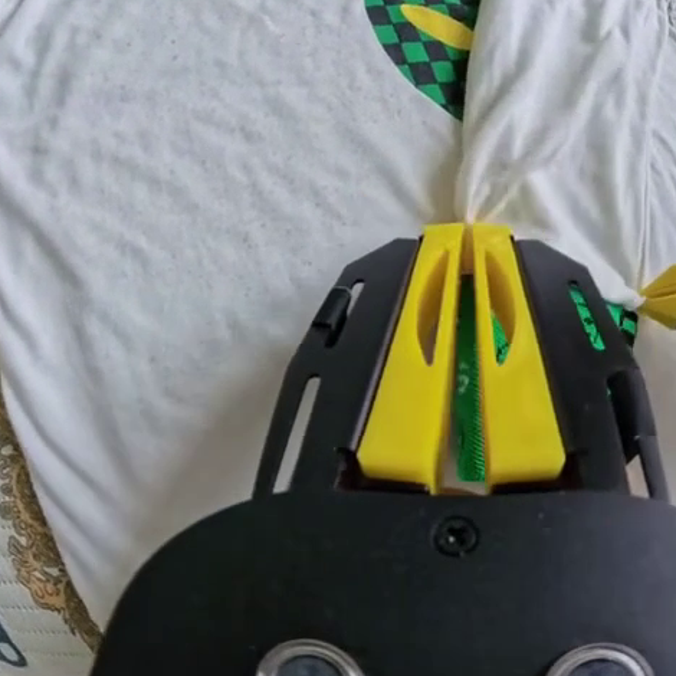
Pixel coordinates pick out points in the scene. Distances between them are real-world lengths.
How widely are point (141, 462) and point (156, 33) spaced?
0.298 meters

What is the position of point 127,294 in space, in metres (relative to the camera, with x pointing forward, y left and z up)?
(0.251, 0.136, 0.020)

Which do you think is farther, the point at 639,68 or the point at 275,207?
the point at 639,68

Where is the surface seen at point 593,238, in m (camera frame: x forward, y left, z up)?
(0.302, -0.226, 0.081)

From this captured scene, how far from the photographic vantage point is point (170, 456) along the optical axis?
25.7 centimetres

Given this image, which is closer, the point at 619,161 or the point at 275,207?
the point at 275,207

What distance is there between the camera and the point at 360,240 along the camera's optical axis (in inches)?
10.77

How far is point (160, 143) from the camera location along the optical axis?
251 mm

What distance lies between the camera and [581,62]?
0.992 ft

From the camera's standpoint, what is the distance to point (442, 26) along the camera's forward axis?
279 millimetres

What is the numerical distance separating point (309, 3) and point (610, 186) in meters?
0.331

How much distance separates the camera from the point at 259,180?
0.262 metres

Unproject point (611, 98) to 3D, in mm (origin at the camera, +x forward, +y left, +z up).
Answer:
(309, -289, 251)

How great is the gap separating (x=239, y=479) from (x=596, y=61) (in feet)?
1.708

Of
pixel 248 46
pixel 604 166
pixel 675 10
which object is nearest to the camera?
pixel 248 46

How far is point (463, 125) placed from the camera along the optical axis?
11.11 inches

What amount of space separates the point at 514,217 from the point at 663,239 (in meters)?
0.201

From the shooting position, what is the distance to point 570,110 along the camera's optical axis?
29.8cm

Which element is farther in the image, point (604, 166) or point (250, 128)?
point (604, 166)

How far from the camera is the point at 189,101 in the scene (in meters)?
0.252

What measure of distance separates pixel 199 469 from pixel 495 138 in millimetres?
331

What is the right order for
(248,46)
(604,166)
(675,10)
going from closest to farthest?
(248,46) < (604,166) < (675,10)

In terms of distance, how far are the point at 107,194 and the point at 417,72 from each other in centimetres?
25.5
